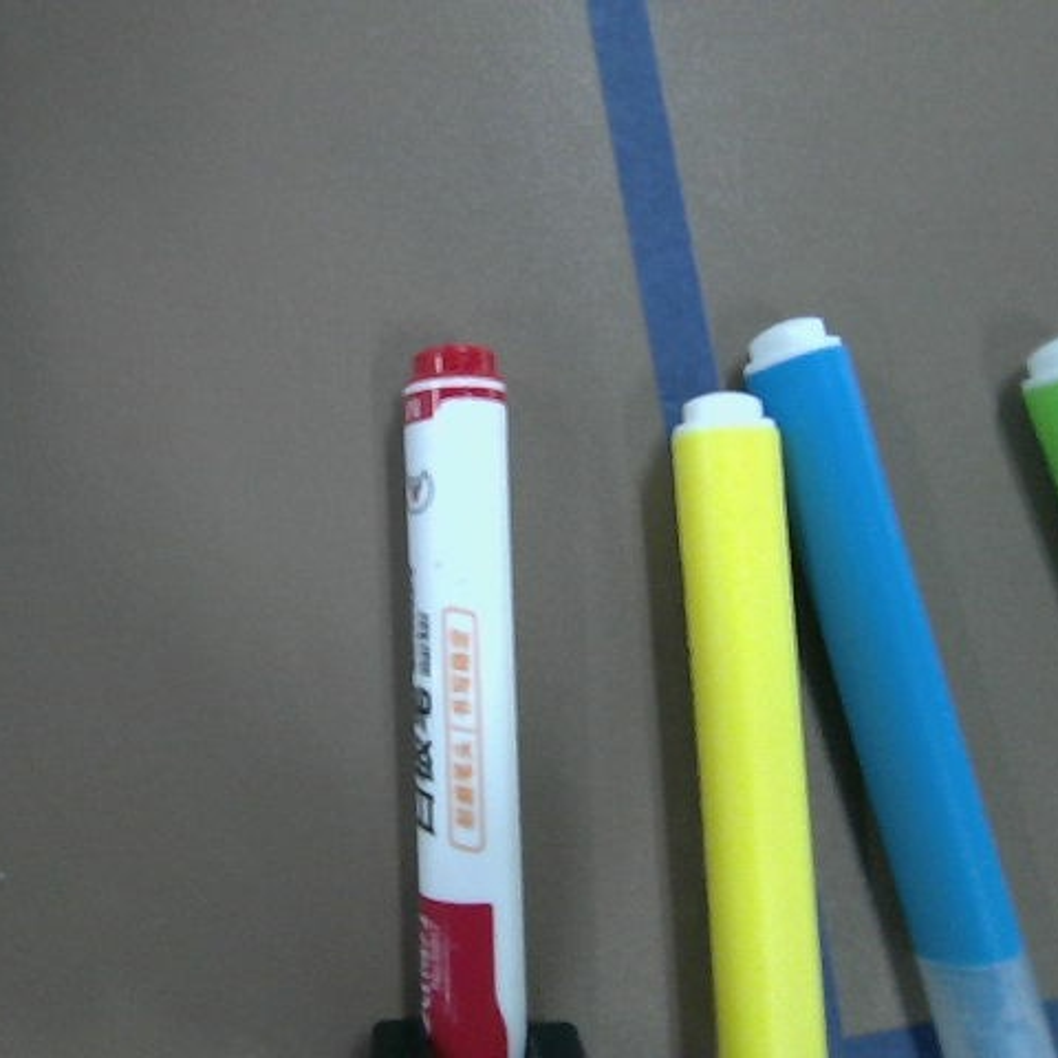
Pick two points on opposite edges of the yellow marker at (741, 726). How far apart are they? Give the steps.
True size ~ 1.4 cm
Endpoints: (696, 730), (799, 722)
Apparent size = sqrt((799 - 696)**2 + (730 - 722)**2) = 103 px
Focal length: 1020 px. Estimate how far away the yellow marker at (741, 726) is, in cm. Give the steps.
Distance from the camera = focal length * true size / apparent size = 1020 * 1.4 / 103 = 13.9 cm
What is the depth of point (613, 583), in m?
0.16
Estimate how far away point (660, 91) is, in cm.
16.5
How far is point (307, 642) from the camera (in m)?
0.16
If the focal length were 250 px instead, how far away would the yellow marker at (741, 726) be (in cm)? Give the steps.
Distance from the camera = focal length * true size / apparent size = 250 * 1.4 / 103 = 3.4 cm
